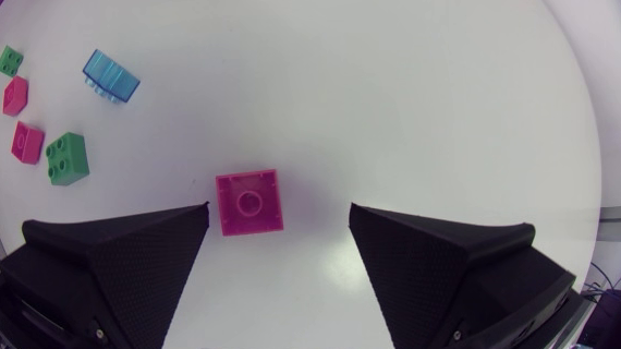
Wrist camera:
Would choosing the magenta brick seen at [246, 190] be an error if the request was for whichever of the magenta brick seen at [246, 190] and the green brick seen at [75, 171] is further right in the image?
no
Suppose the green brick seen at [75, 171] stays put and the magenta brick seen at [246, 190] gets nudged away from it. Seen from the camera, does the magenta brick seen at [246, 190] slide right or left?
right
